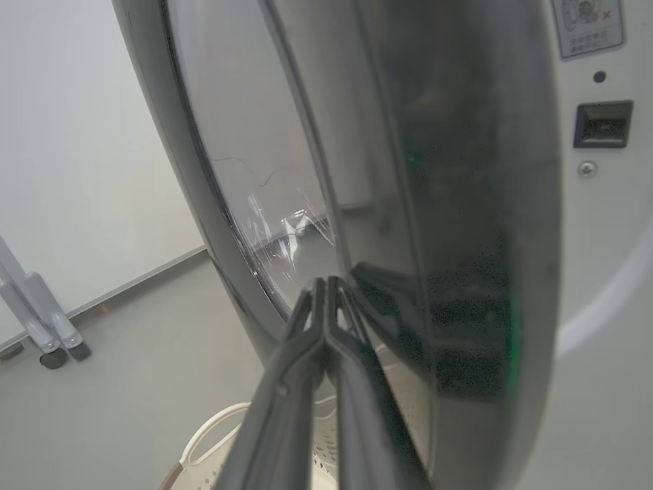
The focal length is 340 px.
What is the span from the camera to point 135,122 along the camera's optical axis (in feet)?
3.562

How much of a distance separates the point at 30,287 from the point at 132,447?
2.197 ft

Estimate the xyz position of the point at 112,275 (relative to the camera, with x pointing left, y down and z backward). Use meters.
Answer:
(0.731, 0.106, -1.134)

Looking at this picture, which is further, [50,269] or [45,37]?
[50,269]

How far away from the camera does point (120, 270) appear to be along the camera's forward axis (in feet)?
3.775

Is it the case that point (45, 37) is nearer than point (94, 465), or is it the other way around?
point (94, 465)

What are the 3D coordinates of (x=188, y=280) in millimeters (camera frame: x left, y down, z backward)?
(459, 119, -1111)

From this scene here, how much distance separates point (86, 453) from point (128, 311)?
0.482 m

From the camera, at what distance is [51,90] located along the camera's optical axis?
89.9 cm

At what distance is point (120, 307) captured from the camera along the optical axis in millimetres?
1038

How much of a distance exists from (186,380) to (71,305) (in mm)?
631

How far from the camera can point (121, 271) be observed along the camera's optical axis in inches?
45.48

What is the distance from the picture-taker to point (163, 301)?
3.348 feet

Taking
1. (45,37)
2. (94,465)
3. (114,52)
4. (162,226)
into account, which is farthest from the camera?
(162,226)

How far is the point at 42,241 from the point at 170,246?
391mm

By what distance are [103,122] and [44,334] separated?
25.84 inches

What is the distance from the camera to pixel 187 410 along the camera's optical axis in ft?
2.107

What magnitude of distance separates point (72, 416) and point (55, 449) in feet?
0.241

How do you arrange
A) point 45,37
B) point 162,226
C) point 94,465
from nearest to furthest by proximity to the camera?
1. point 94,465
2. point 45,37
3. point 162,226

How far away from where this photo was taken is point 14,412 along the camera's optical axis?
0.727 meters

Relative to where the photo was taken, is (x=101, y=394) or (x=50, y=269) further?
(x=50, y=269)

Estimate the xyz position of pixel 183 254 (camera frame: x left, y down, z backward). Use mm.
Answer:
(565, 37, -1315)

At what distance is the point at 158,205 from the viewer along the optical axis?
1201 millimetres
